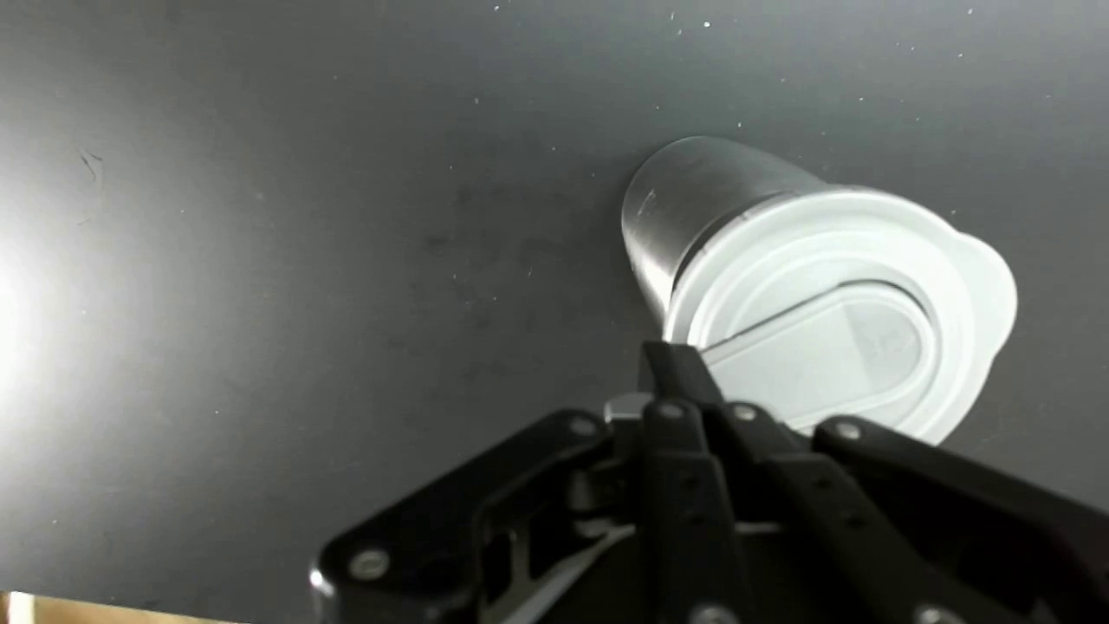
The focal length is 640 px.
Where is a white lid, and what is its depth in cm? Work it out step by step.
Location: (845, 302)
Opposite edges: (701, 248), (987, 374)
Size in the image = √((987 − 701)² + (374 − 248)²) = 313 px
Real size ≈ 8.3 cm
Distance from the camera = focal length × real size ÷ size in the image = 640 × 8.3 ÷ 313 = 17.0 cm
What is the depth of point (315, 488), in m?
0.49
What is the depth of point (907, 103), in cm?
38.1
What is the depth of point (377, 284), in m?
0.43
